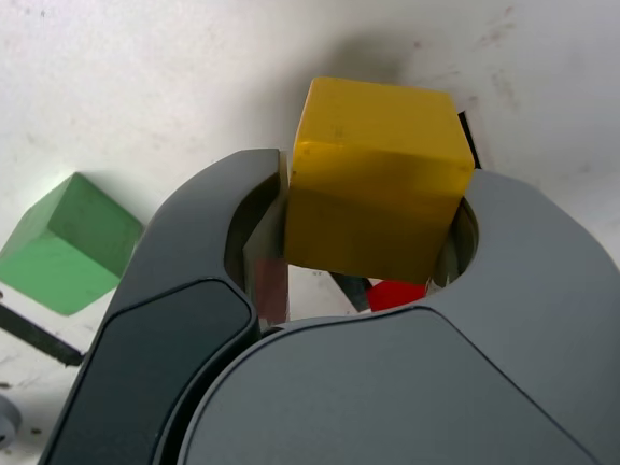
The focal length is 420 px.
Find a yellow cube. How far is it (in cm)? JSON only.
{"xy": [379, 180], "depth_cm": 9.2}
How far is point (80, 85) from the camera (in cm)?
17.0
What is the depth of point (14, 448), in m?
0.354
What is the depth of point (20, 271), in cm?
17.6
